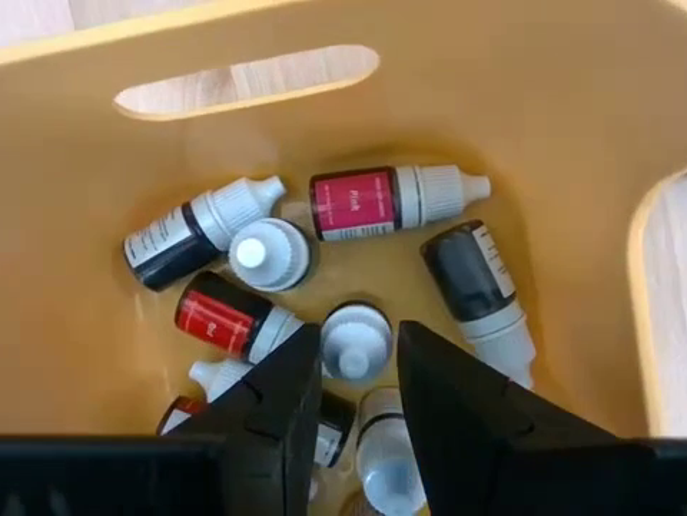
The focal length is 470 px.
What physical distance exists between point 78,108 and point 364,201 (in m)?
0.069

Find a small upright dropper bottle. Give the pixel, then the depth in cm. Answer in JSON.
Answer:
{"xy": [354, 341], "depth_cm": 10.9}

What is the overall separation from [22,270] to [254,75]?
0.285ft

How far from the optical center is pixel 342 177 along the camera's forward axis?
12.6cm

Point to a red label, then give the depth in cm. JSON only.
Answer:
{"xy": [229, 316], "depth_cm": 12.7}

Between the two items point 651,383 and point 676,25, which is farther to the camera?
point 651,383

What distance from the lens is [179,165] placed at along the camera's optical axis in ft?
0.396

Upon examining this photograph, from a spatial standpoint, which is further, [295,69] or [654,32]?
[295,69]

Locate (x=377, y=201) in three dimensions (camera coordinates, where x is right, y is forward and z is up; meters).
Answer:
(0.009, 0.124, 0.015)

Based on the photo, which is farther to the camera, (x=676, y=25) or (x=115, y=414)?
(x=115, y=414)

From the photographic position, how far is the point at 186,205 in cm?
13.0

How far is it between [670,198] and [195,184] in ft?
0.460

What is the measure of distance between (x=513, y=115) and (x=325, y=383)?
8.5 cm

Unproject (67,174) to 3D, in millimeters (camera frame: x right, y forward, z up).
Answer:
(-64, 104, 19)

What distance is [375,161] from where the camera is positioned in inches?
5.23

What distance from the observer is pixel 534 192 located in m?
0.113

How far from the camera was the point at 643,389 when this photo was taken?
0.089 m

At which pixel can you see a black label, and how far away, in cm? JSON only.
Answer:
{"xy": [193, 234], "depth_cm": 12.7}

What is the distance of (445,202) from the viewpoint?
126 mm

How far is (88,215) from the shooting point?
11.9 centimetres
